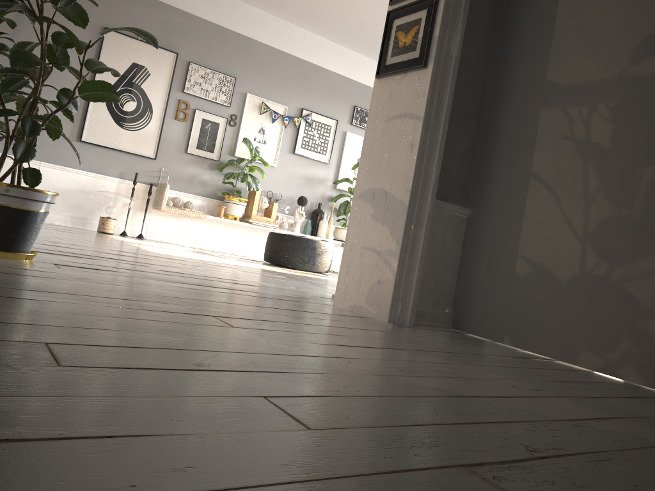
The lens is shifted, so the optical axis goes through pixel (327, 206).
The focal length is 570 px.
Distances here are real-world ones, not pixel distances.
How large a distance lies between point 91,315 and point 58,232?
3.52m

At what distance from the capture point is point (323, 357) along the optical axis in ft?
4.79

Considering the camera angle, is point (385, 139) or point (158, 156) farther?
point (158, 156)

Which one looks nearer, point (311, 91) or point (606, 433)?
point (606, 433)

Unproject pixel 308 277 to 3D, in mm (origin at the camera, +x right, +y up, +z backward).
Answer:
(-160, -602, -4800)

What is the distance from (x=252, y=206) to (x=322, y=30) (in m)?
2.46

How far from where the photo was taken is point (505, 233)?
2.62 m

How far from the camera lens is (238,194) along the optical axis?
21.9 ft

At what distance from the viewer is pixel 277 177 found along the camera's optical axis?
284 inches

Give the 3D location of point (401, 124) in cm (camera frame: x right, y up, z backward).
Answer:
(35, 39, -269)

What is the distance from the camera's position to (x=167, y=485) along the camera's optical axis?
60cm

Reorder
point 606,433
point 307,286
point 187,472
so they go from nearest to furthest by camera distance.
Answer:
point 187,472 → point 606,433 → point 307,286

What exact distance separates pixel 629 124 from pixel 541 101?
444 millimetres

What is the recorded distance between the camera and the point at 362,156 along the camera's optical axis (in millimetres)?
2885

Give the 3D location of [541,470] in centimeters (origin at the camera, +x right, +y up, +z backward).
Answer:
(33, -41, -88)

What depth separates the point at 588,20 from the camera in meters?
2.48

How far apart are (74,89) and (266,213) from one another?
4642 mm

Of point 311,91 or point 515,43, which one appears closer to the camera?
point 515,43

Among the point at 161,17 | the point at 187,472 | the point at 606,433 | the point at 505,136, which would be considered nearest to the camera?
the point at 187,472

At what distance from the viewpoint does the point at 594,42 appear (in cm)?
243

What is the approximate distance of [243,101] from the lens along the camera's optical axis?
22.6ft

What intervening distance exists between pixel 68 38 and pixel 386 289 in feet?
5.85

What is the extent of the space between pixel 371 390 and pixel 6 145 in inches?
75.6
